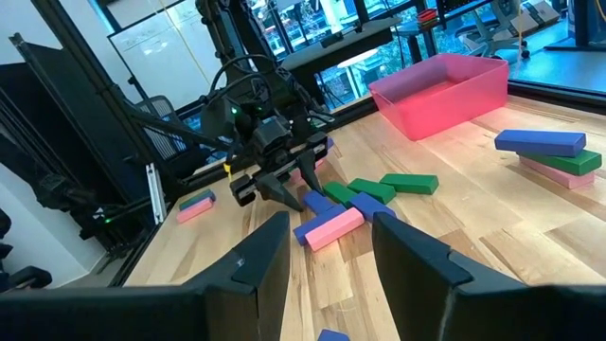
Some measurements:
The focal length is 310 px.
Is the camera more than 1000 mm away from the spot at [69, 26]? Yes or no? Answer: no
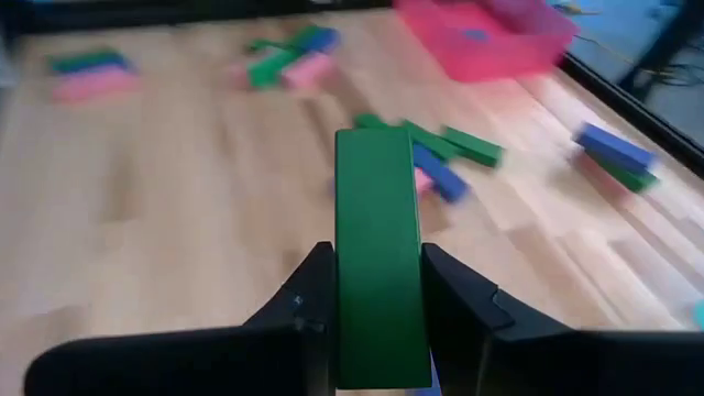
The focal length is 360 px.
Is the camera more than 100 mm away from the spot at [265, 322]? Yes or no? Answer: no
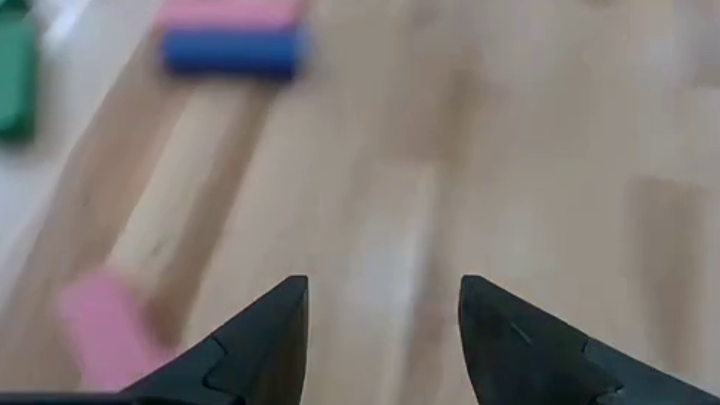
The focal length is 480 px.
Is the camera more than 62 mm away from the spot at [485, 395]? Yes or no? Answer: yes
